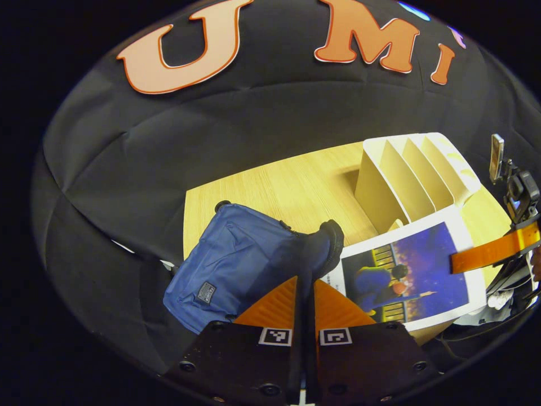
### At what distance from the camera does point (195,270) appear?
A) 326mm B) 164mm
A

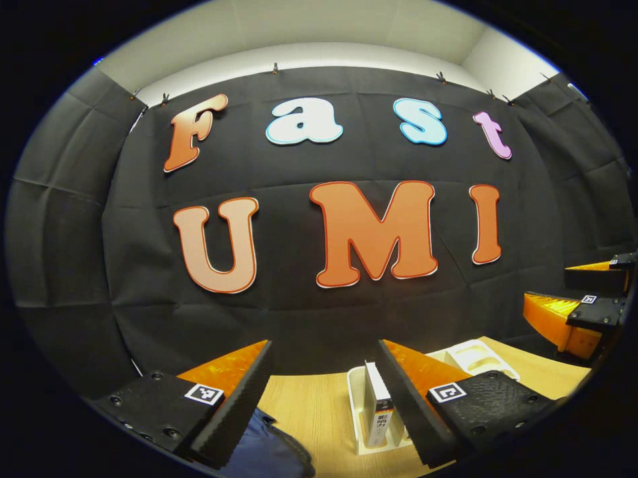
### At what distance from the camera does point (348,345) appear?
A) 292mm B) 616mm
B

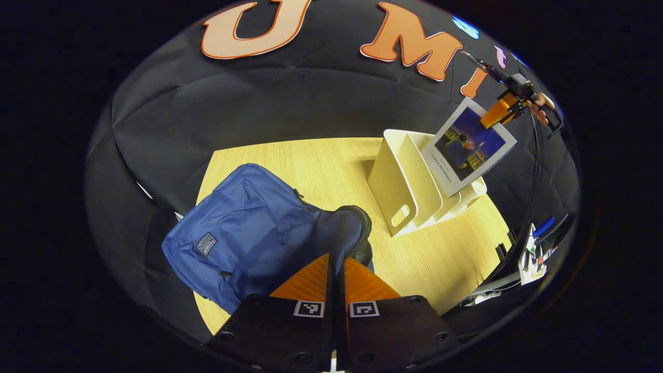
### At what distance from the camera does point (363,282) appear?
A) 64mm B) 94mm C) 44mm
B

